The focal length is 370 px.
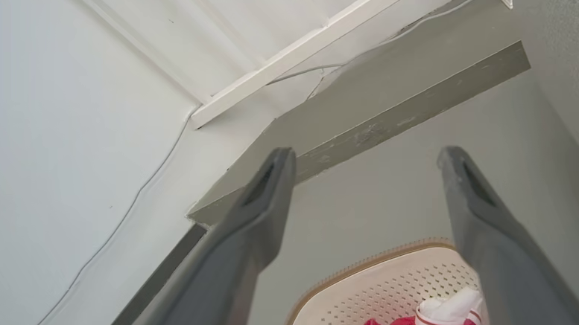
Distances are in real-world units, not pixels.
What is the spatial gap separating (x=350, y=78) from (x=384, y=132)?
0.24m

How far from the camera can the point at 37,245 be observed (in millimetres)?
969

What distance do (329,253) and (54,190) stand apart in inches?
26.27

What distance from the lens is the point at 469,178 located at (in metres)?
0.09

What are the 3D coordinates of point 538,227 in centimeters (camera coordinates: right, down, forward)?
(34.7, 9.4, 46.8)

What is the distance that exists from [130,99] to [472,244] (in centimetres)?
99.6

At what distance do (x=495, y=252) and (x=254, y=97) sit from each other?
3.466ft

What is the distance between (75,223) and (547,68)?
1.04m

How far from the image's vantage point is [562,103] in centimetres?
36.2

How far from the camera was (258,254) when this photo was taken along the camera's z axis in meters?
0.09

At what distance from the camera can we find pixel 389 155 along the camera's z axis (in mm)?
779

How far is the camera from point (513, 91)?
0.64 m

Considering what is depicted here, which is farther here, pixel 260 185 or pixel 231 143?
pixel 231 143

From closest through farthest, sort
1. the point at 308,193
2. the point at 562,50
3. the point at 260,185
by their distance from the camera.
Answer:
the point at 260,185 → the point at 562,50 → the point at 308,193

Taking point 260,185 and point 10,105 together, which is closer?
point 260,185

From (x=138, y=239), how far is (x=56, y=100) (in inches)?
15.77

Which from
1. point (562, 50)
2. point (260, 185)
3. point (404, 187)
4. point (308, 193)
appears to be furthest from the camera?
point (308, 193)

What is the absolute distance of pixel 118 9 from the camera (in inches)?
35.01

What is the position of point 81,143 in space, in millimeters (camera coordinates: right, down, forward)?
(-481, -48, 946)

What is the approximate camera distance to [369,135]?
82.1 cm

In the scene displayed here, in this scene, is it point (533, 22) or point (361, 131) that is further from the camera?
point (361, 131)

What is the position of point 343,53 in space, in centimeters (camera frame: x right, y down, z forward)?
(15.4, -31.5, 101.8)

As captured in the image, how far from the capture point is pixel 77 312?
1050 millimetres
